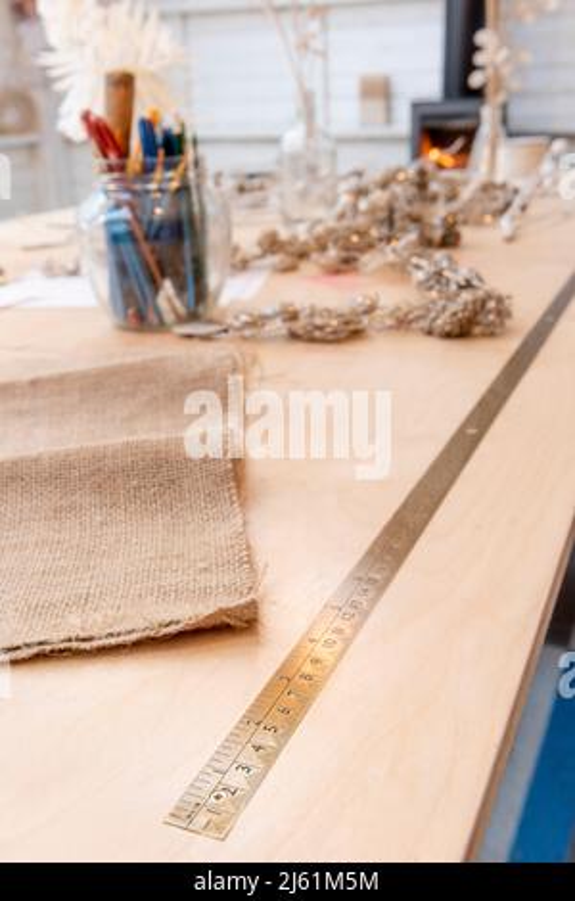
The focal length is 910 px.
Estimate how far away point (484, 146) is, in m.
2.08
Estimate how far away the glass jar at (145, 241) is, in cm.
107.7
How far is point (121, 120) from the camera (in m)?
1.06
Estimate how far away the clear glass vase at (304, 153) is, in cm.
181.1
